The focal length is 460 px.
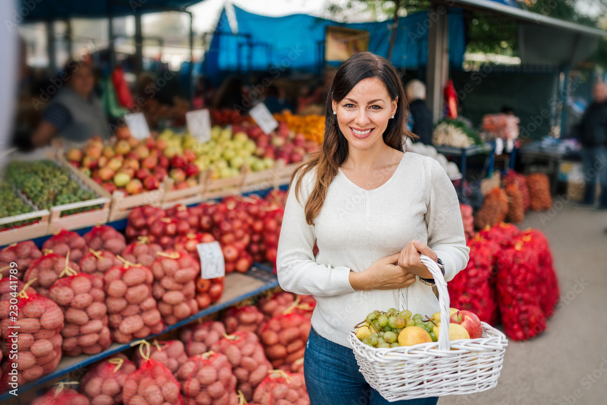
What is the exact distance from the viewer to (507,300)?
3.81m

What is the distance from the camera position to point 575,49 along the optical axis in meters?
9.36

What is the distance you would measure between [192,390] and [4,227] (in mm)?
1516

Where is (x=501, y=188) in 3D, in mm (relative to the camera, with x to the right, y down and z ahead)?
(3083, -213, 7129)

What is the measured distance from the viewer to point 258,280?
3.39 metres

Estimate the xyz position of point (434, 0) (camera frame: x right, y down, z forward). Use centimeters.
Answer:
(136, -211, 475)

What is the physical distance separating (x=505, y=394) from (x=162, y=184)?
301cm

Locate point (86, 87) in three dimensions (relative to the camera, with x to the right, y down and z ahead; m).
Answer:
(-2.19, -1.16, 4.62)

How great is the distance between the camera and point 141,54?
7855 millimetres

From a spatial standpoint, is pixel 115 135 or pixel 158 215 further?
pixel 115 135

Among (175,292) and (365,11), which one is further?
(365,11)

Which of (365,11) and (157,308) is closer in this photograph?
(157,308)

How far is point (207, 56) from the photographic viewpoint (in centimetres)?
897

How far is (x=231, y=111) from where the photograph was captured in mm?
6387

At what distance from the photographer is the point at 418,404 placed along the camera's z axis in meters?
1.64

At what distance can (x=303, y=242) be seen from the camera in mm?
1751

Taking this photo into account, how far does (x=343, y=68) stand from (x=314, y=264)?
2.36ft

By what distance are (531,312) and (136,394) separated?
3.12 m

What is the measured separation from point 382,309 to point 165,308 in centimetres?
157

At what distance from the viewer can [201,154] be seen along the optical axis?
462 centimetres

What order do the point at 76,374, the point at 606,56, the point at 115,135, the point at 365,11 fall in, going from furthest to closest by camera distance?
the point at 606,56 → the point at 365,11 → the point at 115,135 → the point at 76,374

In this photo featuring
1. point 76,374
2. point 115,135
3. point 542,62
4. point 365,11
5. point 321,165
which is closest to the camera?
point 321,165

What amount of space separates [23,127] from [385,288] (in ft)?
27.0
